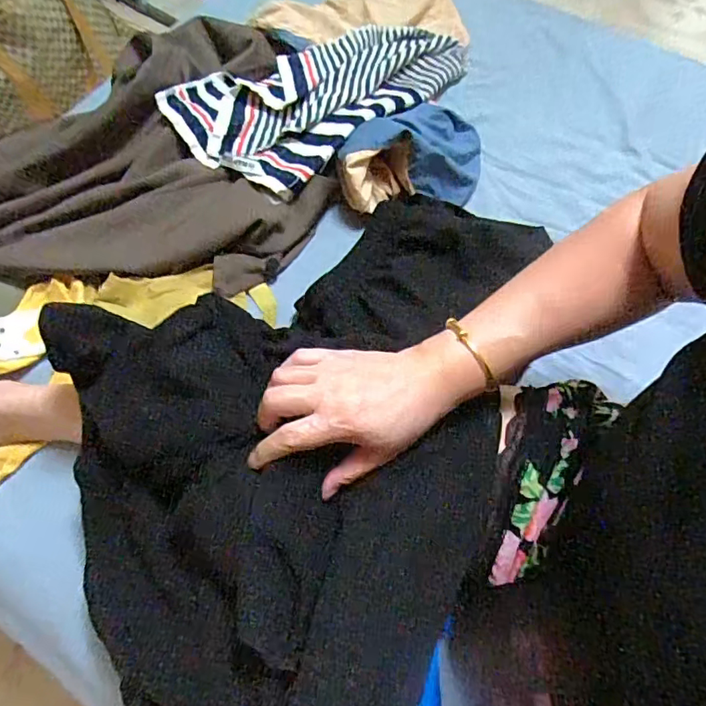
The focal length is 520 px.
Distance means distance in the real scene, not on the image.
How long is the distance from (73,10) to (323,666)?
1518 millimetres

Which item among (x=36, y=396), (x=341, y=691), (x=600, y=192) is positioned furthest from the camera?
(x=600, y=192)

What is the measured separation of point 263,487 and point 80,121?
1.802ft

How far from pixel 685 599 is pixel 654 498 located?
7.0cm

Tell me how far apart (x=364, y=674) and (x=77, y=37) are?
151.6 centimetres

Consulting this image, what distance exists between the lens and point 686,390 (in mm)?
385

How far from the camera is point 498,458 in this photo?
0.447m

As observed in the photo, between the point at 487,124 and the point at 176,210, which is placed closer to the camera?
the point at 176,210

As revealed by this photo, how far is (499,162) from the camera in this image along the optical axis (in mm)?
738

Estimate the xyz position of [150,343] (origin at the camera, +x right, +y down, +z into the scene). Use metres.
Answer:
(-0.177, -0.008, 0.454)

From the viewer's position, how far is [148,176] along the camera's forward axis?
0.668 m

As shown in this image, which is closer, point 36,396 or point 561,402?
point 561,402

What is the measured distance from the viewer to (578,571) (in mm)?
405

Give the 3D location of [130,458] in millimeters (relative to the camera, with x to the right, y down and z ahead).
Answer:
(-198, 93, 464)

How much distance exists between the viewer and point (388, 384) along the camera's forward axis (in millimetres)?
396

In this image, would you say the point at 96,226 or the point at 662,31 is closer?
the point at 96,226

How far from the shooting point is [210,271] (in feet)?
2.151

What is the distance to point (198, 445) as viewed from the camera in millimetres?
451

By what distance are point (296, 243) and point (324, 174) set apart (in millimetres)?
100

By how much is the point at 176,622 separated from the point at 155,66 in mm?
678

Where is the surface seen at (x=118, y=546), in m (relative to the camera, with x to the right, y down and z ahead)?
(-0.202, 0.166, 0.450)

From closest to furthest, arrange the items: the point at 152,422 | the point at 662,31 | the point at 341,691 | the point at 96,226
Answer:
the point at 341,691
the point at 152,422
the point at 96,226
the point at 662,31

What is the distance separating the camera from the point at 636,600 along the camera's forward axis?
38.6 centimetres
